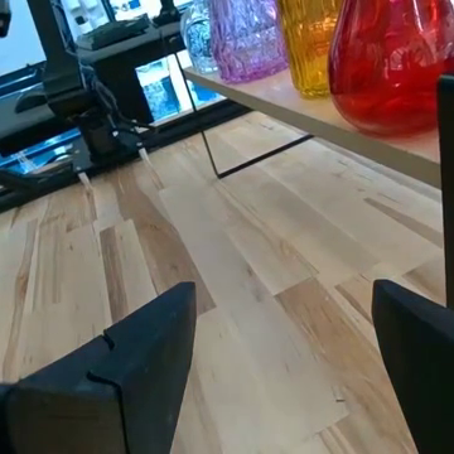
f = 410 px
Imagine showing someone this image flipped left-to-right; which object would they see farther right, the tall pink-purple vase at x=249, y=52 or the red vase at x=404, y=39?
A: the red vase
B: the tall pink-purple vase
B
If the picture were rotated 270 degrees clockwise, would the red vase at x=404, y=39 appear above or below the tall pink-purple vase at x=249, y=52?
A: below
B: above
B
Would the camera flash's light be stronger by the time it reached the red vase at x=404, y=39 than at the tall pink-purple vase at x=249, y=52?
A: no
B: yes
B
